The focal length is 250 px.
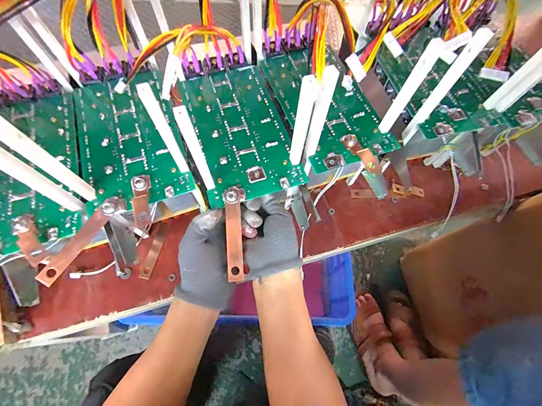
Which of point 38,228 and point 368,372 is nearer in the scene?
point 38,228

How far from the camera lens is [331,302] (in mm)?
802

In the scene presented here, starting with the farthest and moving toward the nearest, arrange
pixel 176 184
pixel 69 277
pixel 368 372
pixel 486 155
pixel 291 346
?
pixel 368 372 > pixel 486 155 > pixel 69 277 > pixel 176 184 > pixel 291 346

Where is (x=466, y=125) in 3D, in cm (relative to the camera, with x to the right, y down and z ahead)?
(28.9, -11.4, 37.7)

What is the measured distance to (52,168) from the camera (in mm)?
262

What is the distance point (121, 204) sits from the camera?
1.021 feet

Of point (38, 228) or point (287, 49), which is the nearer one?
point (38, 228)

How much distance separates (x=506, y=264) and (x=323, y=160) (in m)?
0.592

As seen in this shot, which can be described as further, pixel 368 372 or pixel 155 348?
pixel 368 372

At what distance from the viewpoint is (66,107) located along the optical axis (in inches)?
14.74

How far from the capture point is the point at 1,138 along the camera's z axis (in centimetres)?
20.9

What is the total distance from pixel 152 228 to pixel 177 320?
0.223 meters

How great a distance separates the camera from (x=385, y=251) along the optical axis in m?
0.944

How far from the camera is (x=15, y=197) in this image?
1.034ft

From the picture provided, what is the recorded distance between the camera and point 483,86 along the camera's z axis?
0.416 metres

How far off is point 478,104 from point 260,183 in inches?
14.46

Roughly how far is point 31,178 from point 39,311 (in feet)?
0.950

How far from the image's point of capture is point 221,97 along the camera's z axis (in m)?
0.389

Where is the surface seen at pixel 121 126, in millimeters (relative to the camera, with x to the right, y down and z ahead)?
(-212, -109, 361)

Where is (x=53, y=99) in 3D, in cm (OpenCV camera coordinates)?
(-32.3, -15.4, 37.9)

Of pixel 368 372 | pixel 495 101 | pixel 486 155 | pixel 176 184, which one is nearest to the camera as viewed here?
pixel 176 184

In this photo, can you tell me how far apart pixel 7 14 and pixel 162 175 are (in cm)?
24.7

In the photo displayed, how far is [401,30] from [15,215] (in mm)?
607
